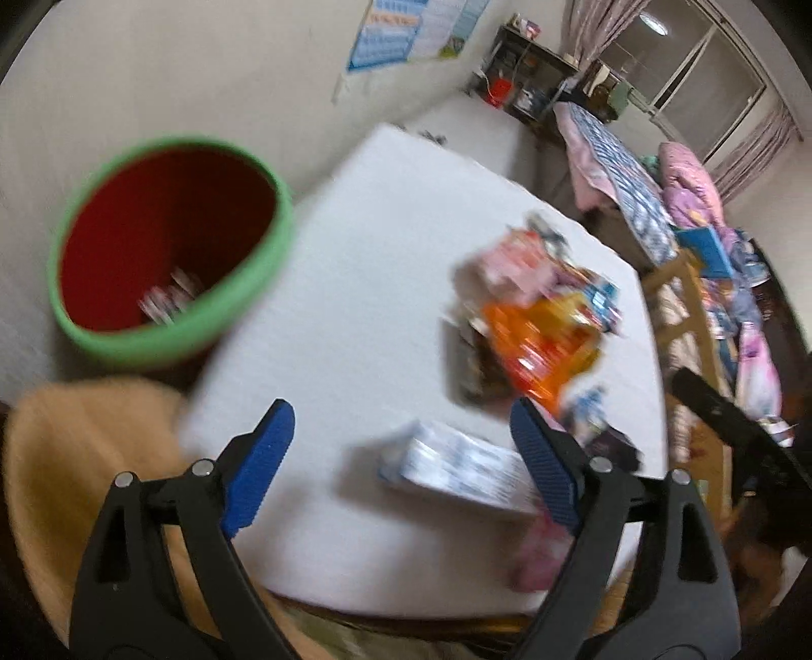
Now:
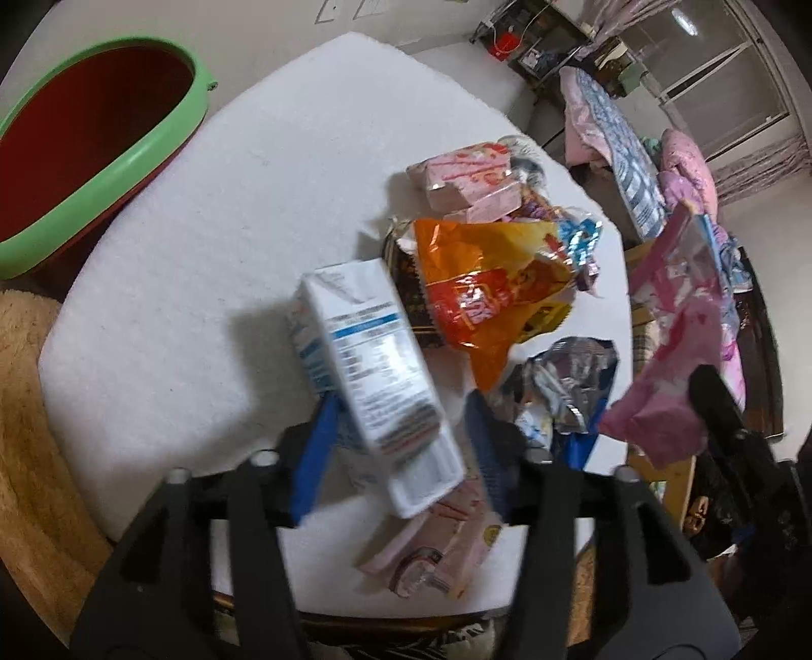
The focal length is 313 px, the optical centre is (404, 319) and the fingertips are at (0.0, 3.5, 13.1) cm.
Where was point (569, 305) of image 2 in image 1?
[601, 349]
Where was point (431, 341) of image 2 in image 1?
[505, 393]
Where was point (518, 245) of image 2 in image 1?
[559, 316]
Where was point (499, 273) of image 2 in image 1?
[547, 338]
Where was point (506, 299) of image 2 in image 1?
[555, 356]
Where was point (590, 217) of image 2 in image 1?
[610, 283]
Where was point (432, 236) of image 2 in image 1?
[498, 319]
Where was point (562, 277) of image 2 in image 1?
[594, 333]
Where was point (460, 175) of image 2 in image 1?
[506, 262]
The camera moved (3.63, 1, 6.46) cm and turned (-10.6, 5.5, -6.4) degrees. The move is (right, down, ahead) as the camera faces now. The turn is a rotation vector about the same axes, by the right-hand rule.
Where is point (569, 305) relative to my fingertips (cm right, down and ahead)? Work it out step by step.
Match in image 1: (601, 349)
Lens distortion: too large to triangulate
Depth ≈ 21.2 cm
Right of the camera ≈ 12.4 cm
Down from the camera ≈ -1.1 cm
Offset = (right, down, depth) − fingertips = (12.4, -1.1, 21.2) − (0.0, 3.5, 13.1) = (12.4, -4.6, 8.1) cm
Between the fingers? no
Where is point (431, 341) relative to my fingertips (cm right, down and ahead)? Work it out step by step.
Match in image 1: (505, 393)
Lens distortion: too large to triangulate
Depth ≈ 18.0 cm
Right of the camera = (x − centre x) × depth / focal length = (431 − 404) × 18.0 / 313 = 1.6 cm
Down from the camera = (y − centre y) × depth / focal length = (341 − 319) × 18.0 / 313 = 1.3 cm
Offset = (right, down, depth) − fingertips = (1.6, 1.3, 18.0) − (0.0, 3.5, 13.1) = (1.6, -2.2, 4.9) cm
Between the fingers? no
